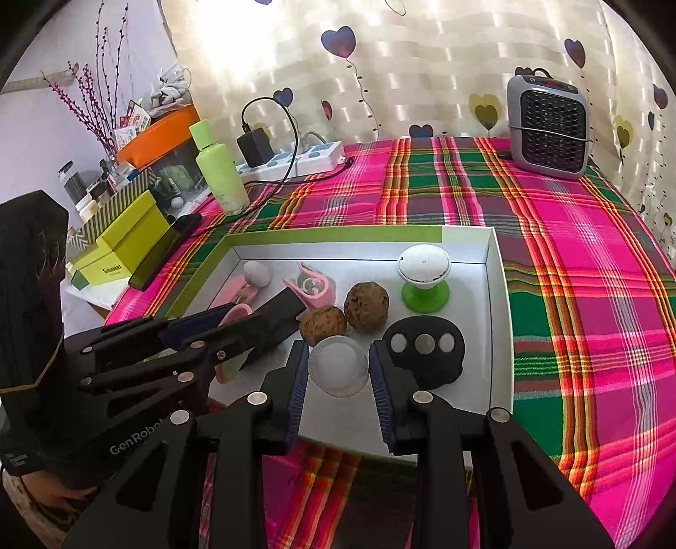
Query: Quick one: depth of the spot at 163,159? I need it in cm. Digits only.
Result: 43.4
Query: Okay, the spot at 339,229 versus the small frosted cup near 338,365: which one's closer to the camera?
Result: small frosted cup near 338,365
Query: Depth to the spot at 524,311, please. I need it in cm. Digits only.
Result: 14.0
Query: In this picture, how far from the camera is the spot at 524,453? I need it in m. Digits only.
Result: 0.046
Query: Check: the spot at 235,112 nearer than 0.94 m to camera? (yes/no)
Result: Yes
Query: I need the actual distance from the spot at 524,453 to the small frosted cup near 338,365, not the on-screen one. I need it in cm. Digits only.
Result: 8.7
